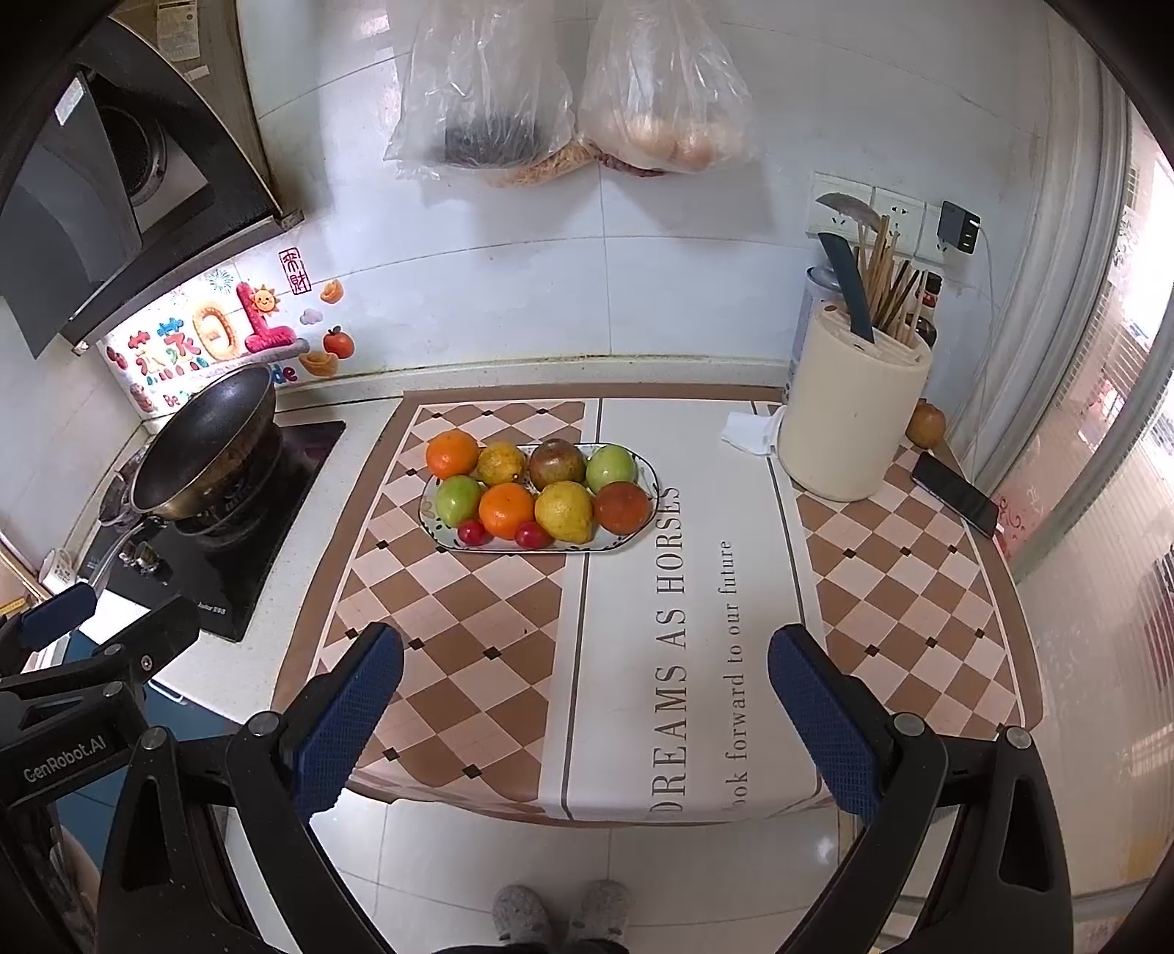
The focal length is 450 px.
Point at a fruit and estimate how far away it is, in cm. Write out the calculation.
Pixel: (564, 511)
Opposite edges: (563, 481), (563, 540)
Size in the image = 540 - 481 = 59 px
Real size ≈ 6.0 cm
Distance = focal length · real size / size in the image = 450 · 6.0 / 59 = 45.8 cm
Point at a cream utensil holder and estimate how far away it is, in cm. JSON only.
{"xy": [853, 392], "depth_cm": 39.8}
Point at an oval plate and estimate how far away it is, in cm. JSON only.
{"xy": [446, 538], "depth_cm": 49.1}
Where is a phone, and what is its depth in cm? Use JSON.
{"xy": [955, 492], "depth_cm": 48.2}
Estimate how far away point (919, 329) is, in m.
0.464
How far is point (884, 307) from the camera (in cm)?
37.9
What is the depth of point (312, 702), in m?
0.074
